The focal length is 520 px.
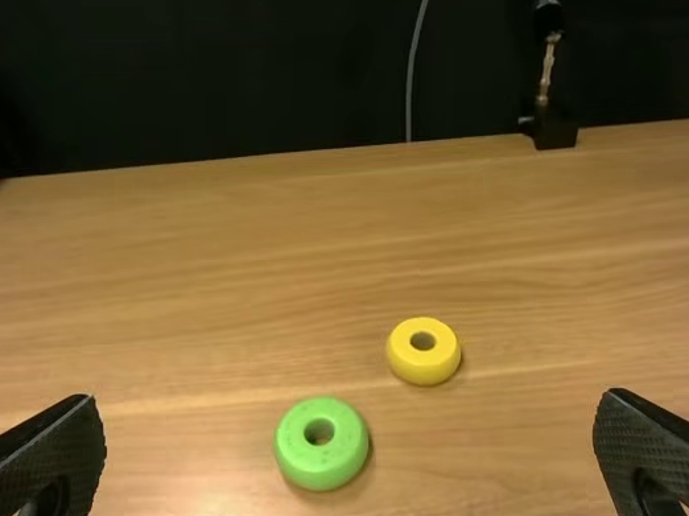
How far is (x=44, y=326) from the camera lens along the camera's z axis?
0.397 meters

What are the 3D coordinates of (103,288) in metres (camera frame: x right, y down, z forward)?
(-0.202, 0.025, 0.431)

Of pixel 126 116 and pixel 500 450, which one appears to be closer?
pixel 500 450

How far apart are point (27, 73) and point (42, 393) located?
47.2cm

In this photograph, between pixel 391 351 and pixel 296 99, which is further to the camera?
pixel 296 99

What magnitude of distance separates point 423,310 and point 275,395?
0.126 meters

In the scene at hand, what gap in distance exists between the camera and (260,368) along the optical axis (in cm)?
35.3

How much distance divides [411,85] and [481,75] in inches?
3.67

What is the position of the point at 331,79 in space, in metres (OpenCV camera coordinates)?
(-0.016, -0.234, 0.666)

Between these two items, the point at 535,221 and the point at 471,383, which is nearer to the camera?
the point at 471,383

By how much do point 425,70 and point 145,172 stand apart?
1.223ft

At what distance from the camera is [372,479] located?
28.7 centimetres

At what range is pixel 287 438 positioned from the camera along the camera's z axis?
287mm

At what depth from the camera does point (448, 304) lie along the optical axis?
39.3 centimetres

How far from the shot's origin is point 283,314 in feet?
1.294

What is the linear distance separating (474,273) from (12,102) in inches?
24.38

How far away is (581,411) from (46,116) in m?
0.698

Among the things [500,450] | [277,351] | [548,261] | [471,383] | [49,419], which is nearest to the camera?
[49,419]

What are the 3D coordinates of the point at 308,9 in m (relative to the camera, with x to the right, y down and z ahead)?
(-0.044, -0.301, 0.611)

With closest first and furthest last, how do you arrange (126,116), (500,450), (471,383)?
(500,450) → (471,383) → (126,116)

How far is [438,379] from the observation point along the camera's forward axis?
329 millimetres

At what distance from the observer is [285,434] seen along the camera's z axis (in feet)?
0.949

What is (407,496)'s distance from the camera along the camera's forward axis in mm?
279
